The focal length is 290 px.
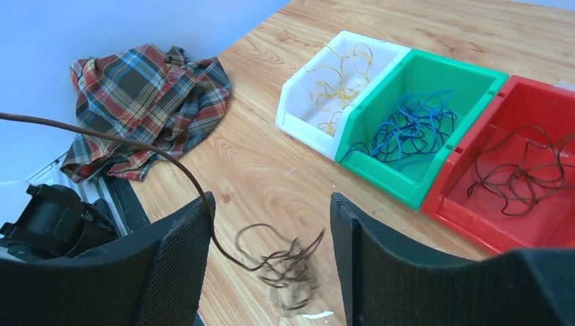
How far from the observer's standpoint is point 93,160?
1.753 feet

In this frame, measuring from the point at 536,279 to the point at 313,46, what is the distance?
616 mm

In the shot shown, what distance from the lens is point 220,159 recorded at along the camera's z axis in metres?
0.493

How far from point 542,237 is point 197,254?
1.147ft

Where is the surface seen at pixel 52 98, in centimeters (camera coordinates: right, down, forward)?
(-45.6, -12.3, 56.6)

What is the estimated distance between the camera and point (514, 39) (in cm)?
45.3

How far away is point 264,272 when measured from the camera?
1.189 feet

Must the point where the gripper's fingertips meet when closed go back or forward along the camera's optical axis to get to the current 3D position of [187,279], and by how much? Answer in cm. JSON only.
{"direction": "back", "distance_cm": 4.2}

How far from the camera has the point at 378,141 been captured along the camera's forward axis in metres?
0.399

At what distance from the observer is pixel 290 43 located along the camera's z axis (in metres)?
0.626

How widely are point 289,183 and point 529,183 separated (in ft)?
0.942

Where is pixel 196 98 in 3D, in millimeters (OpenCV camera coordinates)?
(-158, -113, 520)

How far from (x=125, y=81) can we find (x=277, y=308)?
432 mm

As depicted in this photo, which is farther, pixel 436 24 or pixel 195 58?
pixel 195 58

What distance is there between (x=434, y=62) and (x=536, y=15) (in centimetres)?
25.8

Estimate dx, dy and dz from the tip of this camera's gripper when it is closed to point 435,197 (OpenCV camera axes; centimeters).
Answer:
(16.4, 1.8, 15.5)

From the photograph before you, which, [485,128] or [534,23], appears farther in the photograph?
[534,23]

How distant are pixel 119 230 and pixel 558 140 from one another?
0.613 metres

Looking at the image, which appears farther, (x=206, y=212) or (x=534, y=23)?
(x=534, y=23)

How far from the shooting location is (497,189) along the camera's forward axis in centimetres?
32.8

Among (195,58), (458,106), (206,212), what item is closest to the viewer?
(206,212)

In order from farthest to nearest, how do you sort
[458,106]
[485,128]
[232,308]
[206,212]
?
[458,106] → [232,308] → [485,128] → [206,212]

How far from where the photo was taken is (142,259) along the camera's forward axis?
0.073 metres

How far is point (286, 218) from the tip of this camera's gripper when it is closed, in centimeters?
25.3

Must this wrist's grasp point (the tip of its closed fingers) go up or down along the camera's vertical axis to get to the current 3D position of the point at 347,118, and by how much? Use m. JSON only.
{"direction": "up", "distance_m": 0.073}

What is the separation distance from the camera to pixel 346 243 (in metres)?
0.112

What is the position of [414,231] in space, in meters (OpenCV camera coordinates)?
(0.151, 0.081, 0.338)
